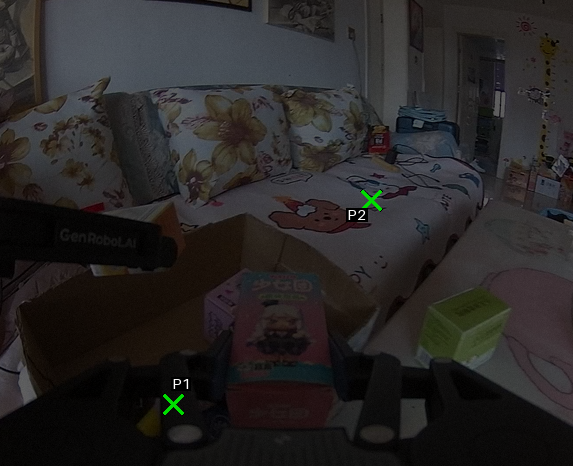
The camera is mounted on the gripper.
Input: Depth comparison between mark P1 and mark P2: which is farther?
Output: mark P2
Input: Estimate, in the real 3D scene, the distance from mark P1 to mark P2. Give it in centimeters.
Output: 105.2
